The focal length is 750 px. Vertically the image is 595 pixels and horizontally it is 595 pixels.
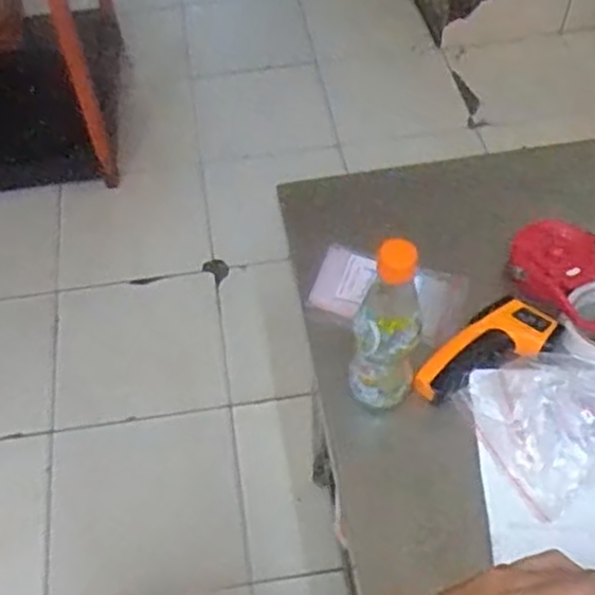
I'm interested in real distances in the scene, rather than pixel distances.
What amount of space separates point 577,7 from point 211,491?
71.51 inches

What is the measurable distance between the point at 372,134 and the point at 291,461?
3.488 feet

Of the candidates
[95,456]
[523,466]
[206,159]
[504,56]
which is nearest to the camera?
[523,466]

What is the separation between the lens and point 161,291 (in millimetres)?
1857

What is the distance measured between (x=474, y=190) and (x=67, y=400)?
1.14 metres

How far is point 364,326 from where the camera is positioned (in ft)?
2.11

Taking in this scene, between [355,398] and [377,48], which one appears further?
[377,48]

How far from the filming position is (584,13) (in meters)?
2.37

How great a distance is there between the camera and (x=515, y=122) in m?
2.25

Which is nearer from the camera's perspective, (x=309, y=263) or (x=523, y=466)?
(x=523, y=466)

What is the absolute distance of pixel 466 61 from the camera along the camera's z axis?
230.7 centimetres

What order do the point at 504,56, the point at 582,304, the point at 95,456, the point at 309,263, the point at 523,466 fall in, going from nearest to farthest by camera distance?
the point at 523,466, the point at 582,304, the point at 309,263, the point at 95,456, the point at 504,56

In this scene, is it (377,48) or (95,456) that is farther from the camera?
(377,48)

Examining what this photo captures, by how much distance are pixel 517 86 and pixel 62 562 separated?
1.81 m

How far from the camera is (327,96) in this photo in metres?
2.27

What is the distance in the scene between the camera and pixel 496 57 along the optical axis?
229.9cm

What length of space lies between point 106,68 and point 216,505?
52.13 inches

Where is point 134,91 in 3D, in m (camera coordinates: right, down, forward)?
(-0.477, -0.600, 2.223)

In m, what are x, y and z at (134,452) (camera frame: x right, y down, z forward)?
(-0.378, 0.361, 1.710)

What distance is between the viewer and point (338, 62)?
232.4cm

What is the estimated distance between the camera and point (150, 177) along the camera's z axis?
2.02 meters

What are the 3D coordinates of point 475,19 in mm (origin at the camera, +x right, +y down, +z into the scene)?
(535, -832, 2319)

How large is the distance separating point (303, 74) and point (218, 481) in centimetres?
126.6
